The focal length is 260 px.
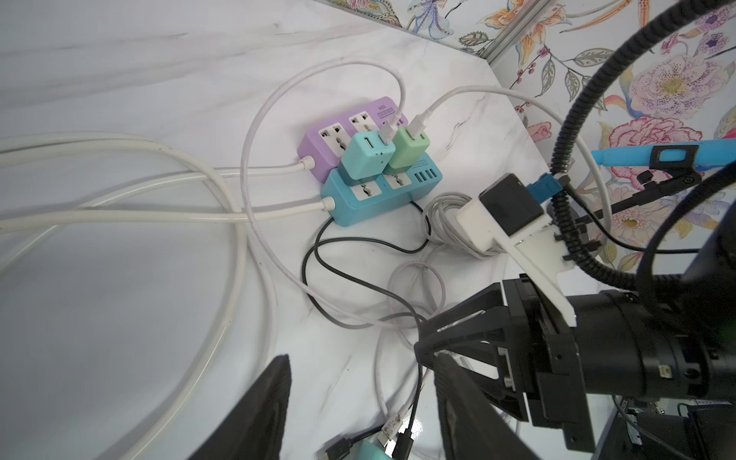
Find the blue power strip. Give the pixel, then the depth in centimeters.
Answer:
(358, 210), 24.8 centimeters

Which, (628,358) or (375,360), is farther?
(375,360)

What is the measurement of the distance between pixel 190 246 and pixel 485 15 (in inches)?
30.83

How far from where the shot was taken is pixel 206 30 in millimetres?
283

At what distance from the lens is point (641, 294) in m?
0.15

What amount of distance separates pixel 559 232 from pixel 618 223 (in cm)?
64.2

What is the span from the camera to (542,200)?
0.15m

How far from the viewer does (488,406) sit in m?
0.07

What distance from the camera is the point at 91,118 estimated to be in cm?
19.8

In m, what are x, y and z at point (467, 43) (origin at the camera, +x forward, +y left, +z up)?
(0.685, -0.273, 0.450)

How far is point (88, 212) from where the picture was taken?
17.3 cm

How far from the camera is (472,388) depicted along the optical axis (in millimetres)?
75

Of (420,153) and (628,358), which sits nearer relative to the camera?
(628,358)

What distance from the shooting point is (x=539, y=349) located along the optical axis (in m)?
0.15

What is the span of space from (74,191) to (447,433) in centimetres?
25.8

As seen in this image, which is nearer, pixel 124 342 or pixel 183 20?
pixel 124 342

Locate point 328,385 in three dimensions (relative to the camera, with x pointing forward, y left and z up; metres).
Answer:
(0.209, 0.029, -0.123)

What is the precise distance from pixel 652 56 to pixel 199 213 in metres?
0.83
